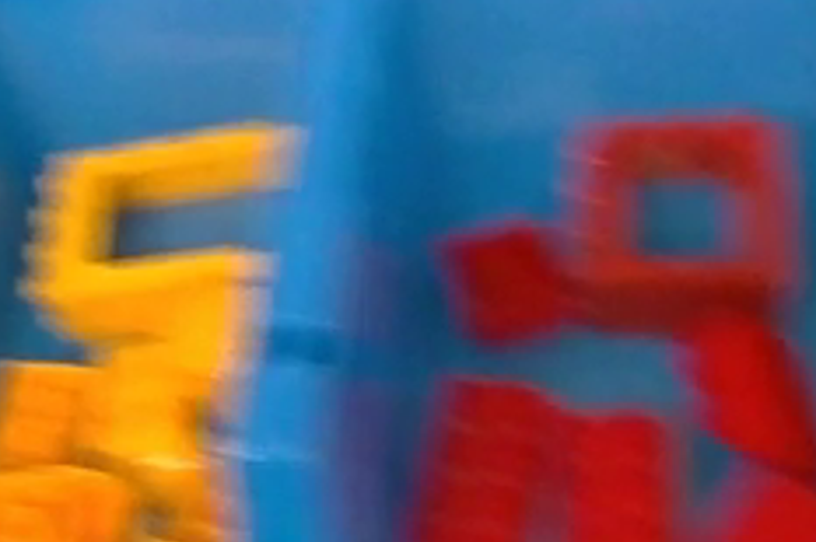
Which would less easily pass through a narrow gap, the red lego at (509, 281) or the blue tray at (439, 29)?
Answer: the blue tray
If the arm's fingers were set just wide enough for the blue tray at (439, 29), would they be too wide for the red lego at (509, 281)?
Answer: yes
